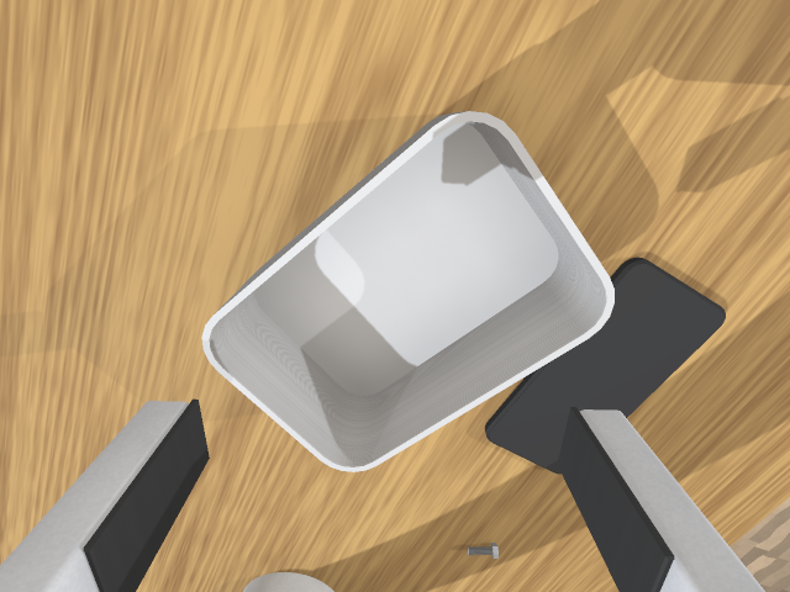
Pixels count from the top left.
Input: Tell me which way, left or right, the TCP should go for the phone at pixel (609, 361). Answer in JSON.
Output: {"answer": "right"}
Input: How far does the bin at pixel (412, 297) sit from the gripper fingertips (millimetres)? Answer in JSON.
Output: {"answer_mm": 131}
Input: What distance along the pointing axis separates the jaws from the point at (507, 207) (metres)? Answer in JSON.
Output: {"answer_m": 0.127}
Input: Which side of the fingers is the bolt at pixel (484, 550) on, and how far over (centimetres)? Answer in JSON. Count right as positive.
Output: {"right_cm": 7.5}
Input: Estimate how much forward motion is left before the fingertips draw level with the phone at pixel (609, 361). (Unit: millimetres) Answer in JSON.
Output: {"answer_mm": 121}
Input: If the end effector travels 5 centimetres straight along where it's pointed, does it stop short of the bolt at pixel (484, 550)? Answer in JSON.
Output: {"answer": true}
